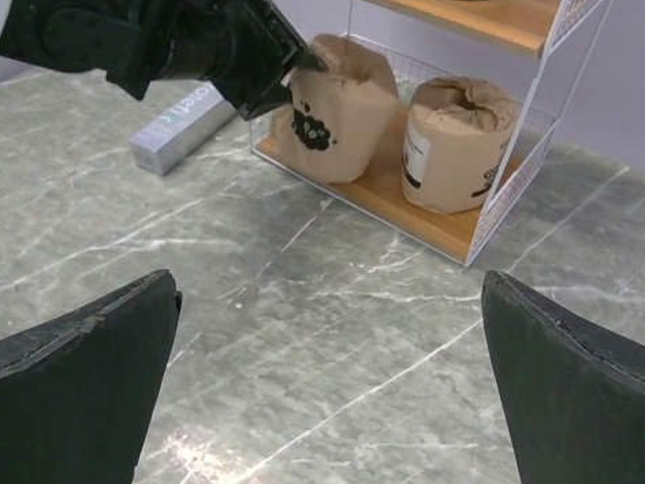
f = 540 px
The camera depth at pixel (103, 363) is 11 cm.
Measured from the camera, the farther of pixel (345, 376) and pixel (146, 234) is pixel (146, 234).
Depth comparison of pixel (297, 361) and pixel (142, 245): the farther is pixel (142, 245).
By my estimate, pixel (485, 155) is 52 cm from the camera.
The camera is separated from pixel (488, 406) by 46 cm.
